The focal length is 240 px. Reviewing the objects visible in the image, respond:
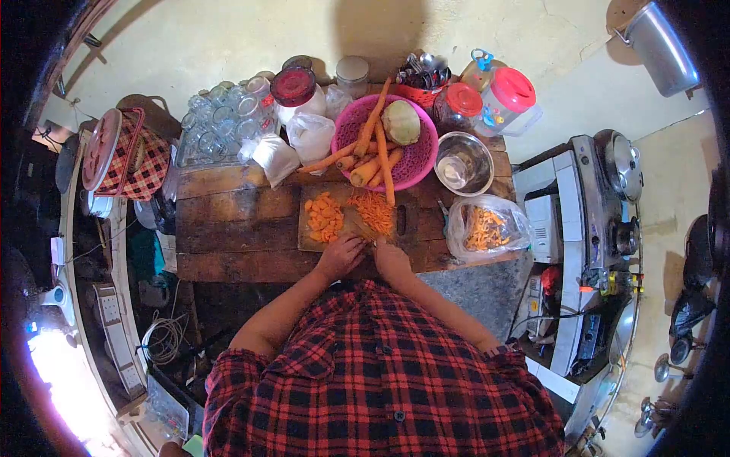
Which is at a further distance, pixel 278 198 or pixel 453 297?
pixel 453 297

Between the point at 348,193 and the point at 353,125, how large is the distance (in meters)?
0.19

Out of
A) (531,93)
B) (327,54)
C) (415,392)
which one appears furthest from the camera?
(327,54)

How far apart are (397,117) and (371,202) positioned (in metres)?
0.22

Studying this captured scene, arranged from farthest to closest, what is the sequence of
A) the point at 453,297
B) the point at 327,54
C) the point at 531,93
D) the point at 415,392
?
1. the point at 453,297
2. the point at 327,54
3. the point at 531,93
4. the point at 415,392

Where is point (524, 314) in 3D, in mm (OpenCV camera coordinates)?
(1223, 719, 1451)

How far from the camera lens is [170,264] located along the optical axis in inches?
42.54

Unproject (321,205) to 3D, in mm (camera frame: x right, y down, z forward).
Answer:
(-119, -43, 573)

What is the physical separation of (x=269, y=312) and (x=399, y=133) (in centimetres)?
49.4

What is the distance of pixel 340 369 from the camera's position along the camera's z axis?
198 mm

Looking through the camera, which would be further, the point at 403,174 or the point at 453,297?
the point at 453,297

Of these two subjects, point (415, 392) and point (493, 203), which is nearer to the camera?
point (415, 392)

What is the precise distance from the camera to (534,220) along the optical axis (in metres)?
1.43

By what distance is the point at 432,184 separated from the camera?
608 millimetres

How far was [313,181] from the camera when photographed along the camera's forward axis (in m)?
0.61

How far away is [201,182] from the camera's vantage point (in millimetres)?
598

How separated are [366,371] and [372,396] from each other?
3.0cm

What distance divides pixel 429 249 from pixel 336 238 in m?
0.24

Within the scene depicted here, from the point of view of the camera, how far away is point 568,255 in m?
0.97

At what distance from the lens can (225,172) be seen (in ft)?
2.00

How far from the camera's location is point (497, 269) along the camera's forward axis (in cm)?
146.3

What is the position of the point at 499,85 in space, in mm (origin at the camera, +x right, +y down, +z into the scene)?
(322, -342, 446)

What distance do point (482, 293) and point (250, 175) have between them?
1.53 meters
